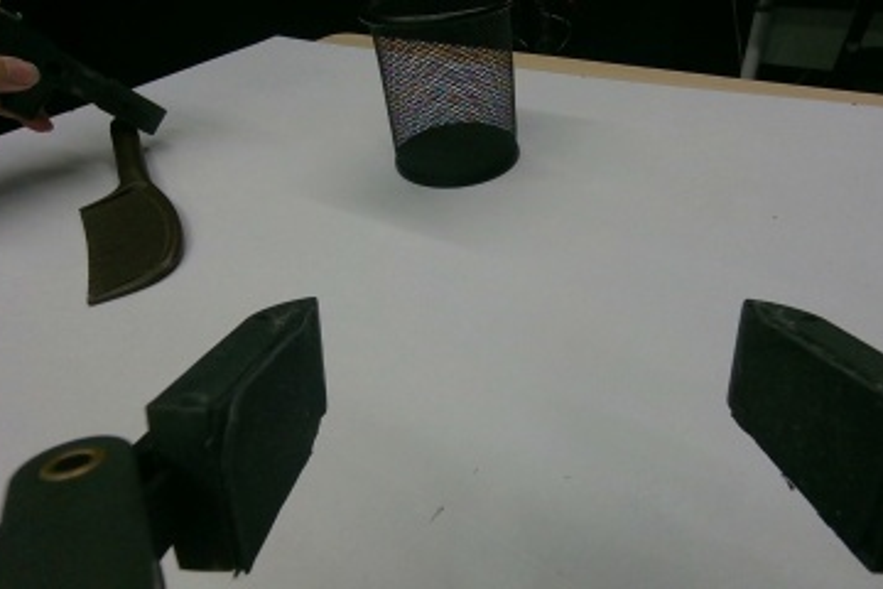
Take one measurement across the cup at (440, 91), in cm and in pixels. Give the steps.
True span ≈ 7.5 cm
Edges: (385, 95), (513, 87)
Span in the image = sqrt((513 - 385)^2 + (95 - 87)^2) = 128 px
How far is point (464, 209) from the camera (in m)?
0.310
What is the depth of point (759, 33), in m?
1.439
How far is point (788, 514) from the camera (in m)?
0.163
